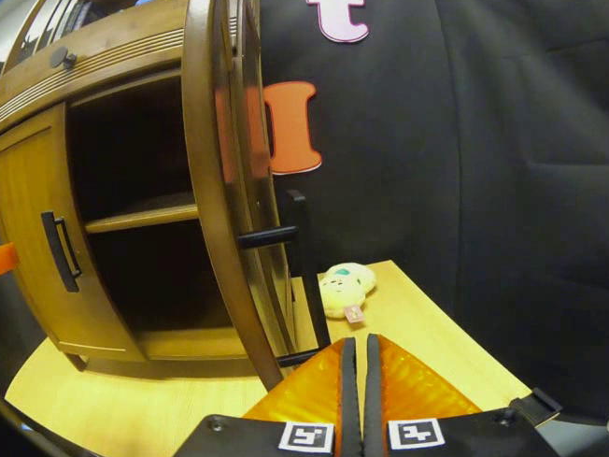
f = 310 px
Q1. how far apart point (515, 66) and point (549, 324)
a) 88.8 cm b) 24.4 cm c) 46.5 cm
A1. a)

Q2. I'd like to know which is nearer the camera: point (515, 66) or point (301, 175).
a) point (301, 175) b) point (515, 66)
A2. b)

Q3. Please tell me the depth of point (327, 51) as seen from the camera.
a) 174.2 cm b) 41.2 cm c) 20.0 cm d) 84.7 cm
A3. d)

Q4. Which is farther out, point (354, 231) or point (549, 324)?
a) point (549, 324) b) point (354, 231)
A4. b)

Q5. What's the distance from my viewpoint to point (520, 153)?
a) 41.4 cm b) 65.7 cm
A5. b)

